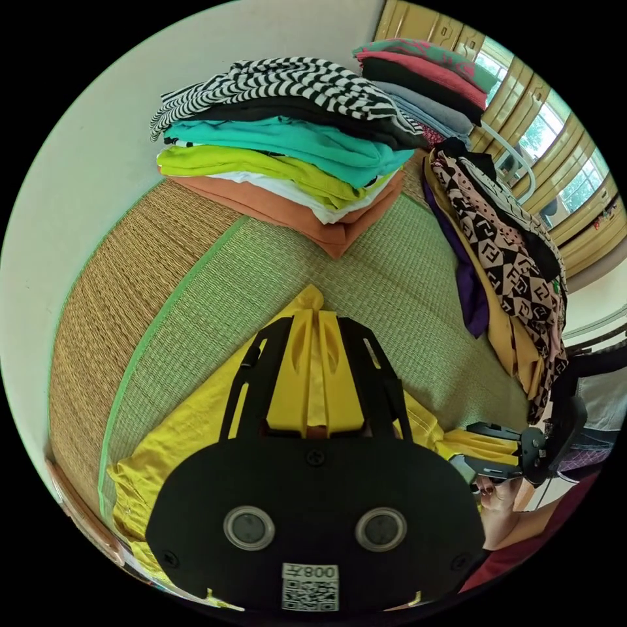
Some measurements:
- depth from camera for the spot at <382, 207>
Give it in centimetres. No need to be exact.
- 26cm
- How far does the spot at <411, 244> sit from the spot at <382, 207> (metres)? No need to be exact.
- 0.08m
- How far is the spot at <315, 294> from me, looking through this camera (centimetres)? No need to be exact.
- 22cm
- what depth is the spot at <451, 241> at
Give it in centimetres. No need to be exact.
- 28cm
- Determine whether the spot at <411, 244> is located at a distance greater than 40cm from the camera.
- no
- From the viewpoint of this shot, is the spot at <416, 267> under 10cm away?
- no
